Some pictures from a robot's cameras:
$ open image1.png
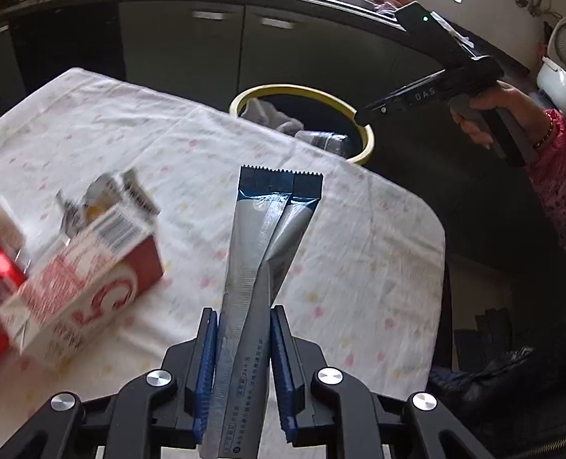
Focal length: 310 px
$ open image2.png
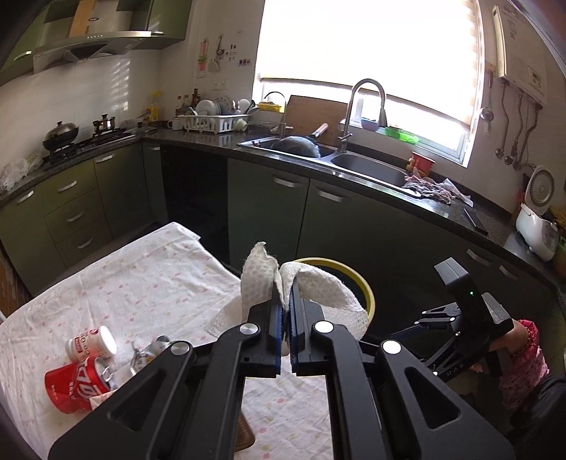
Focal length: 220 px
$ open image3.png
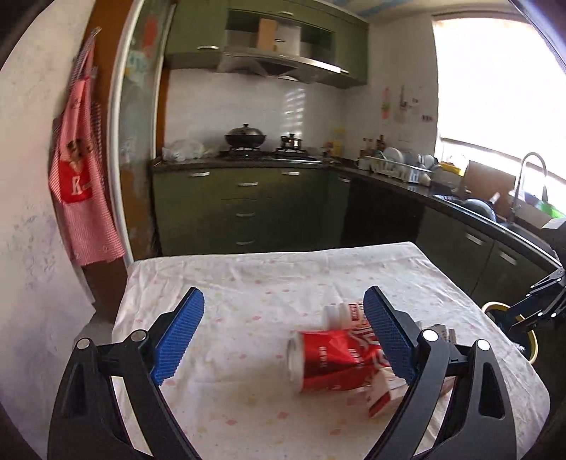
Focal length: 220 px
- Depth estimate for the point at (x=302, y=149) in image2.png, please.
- 0.924 metres.
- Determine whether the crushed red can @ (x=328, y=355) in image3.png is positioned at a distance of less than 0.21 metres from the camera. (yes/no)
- Yes.
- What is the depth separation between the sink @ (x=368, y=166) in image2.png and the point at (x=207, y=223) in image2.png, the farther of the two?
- 0.236 metres.
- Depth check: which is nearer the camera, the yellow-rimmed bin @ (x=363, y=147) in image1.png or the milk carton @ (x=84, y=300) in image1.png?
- The milk carton.
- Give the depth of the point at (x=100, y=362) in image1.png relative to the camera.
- 0.169 metres.
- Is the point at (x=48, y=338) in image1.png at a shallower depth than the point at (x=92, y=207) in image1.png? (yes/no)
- Yes.
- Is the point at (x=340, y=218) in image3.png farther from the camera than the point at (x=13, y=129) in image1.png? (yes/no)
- Yes.
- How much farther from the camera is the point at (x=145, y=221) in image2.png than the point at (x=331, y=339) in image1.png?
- 1.296 metres.
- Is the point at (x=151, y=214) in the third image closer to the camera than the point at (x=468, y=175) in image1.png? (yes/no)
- No.
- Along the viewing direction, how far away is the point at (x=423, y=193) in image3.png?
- 0.910 metres.
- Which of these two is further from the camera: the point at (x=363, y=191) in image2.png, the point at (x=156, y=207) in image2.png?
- The point at (x=156, y=207) in image2.png.
